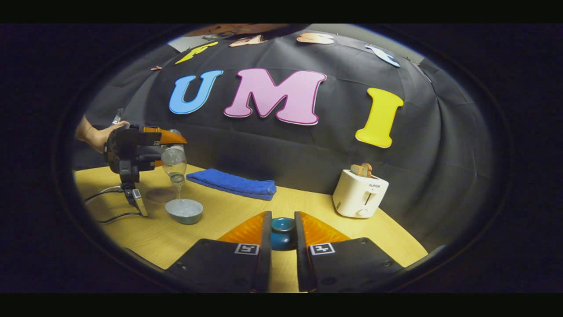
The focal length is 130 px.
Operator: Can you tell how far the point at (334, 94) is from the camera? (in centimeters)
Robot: 39.6 centimeters.
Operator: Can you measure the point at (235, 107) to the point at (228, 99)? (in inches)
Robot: 2.6 inches.
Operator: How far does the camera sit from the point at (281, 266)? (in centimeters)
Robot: 15.5 centimeters.
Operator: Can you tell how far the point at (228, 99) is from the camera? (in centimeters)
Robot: 45.3 centimeters.
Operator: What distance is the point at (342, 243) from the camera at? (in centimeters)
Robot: 6.6 centimeters.
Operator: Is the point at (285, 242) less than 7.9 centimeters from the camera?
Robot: No.
